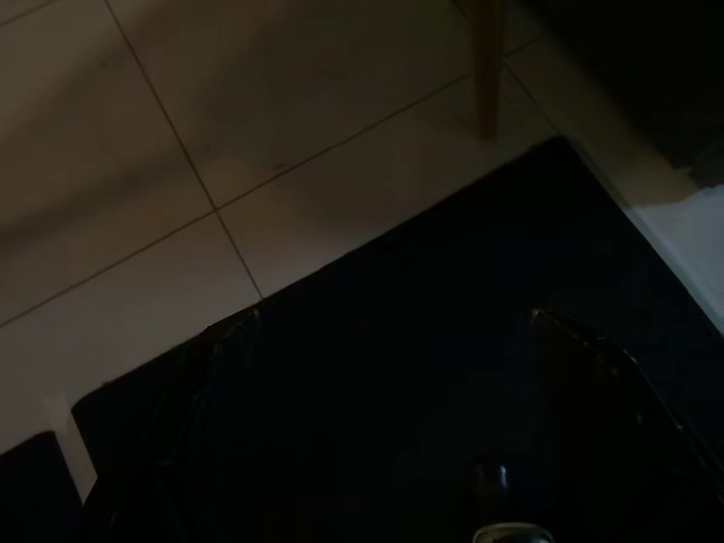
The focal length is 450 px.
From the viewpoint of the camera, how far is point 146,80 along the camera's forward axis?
77.3cm

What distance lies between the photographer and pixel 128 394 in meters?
0.62

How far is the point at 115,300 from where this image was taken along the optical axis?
2.209 ft

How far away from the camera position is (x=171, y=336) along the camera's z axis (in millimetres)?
648

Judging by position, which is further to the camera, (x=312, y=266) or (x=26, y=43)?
(x=26, y=43)

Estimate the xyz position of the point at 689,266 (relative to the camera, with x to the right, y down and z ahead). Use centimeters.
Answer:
(44.3, -0.8, 61.0)

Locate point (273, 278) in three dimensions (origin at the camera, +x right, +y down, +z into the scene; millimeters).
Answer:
(-129, 9, 659)

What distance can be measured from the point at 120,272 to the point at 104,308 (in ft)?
0.19

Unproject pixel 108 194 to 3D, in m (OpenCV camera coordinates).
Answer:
(-0.414, -0.128, 0.736)

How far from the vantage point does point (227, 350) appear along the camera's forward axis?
88mm

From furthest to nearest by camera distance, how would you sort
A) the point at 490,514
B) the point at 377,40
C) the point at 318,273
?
the point at 377,40, the point at 318,273, the point at 490,514

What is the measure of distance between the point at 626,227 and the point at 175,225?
66.1cm

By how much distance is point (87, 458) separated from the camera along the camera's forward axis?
1.976ft

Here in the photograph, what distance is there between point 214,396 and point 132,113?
827 millimetres

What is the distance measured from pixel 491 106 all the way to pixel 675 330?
0.38 metres

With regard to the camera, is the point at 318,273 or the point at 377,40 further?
the point at 377,40

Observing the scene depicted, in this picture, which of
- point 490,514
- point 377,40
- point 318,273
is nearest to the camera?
point 490,514

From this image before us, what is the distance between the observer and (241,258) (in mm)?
673

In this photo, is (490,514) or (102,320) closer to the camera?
(490,514)

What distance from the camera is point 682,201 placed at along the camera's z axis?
0.64 meters

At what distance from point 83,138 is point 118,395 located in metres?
0.44

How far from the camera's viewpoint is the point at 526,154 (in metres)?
0.68

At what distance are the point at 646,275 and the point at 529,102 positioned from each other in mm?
311
